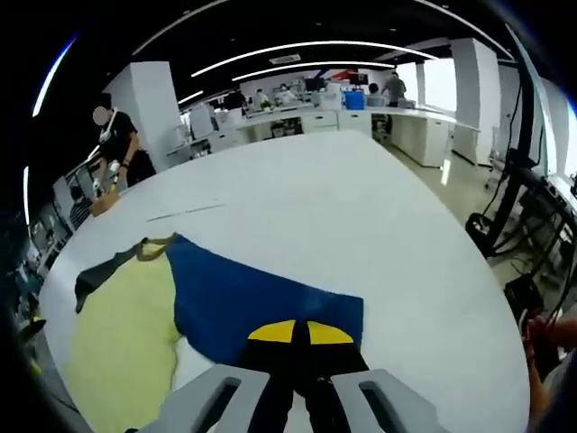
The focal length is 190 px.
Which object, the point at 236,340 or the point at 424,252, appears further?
the point at 424,252

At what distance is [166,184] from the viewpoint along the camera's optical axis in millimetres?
681

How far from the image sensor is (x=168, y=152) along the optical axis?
6.925ft

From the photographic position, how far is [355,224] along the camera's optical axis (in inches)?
11.43

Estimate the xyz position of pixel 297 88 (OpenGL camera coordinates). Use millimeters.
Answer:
(6, 4260, -4505)

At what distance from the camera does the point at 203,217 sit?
1.252ft

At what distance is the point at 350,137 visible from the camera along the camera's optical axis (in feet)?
2.291

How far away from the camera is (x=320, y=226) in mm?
297

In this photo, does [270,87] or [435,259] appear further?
[270,87]

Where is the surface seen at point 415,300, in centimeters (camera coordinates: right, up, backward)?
(13.2, -7.7, -17.6)

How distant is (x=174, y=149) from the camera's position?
2.039 m

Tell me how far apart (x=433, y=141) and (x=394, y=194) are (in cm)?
247.4

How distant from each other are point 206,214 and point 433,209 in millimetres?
464

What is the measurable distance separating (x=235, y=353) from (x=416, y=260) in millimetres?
243

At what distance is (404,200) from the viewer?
32.0 centimetres

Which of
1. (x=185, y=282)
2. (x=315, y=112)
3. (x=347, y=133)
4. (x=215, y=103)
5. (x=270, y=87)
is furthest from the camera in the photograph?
(x=270, y=87)

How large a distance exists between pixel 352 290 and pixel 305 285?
0.055 metres

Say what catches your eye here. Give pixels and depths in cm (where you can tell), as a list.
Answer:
- dark grey sleeve [103, 271]
- blue sleeve [243, 302]: 20.9 cm
- white table [361, 216]: 30.2 cm
